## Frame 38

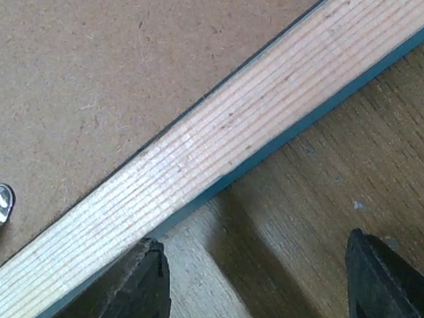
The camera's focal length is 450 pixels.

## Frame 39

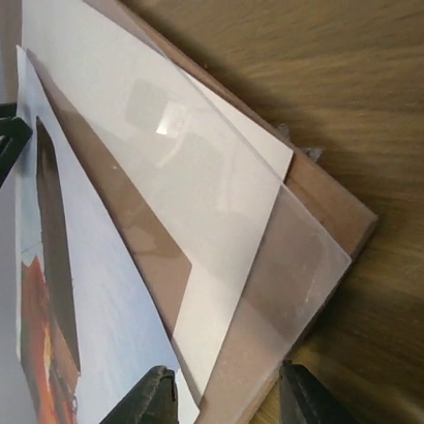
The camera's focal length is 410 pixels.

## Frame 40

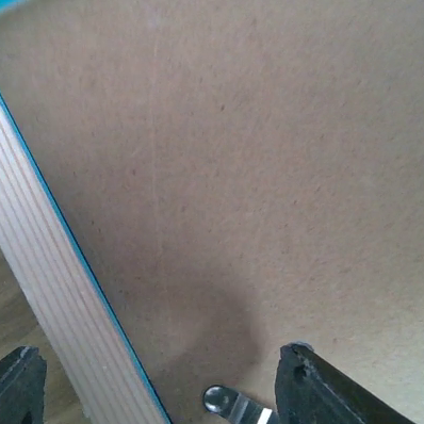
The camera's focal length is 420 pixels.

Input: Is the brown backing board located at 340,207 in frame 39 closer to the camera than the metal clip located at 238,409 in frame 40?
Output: yep
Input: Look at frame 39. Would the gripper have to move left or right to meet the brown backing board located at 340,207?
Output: right
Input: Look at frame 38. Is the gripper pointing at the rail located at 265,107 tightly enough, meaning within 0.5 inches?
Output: nope
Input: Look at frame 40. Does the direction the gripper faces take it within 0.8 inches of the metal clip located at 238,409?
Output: nope
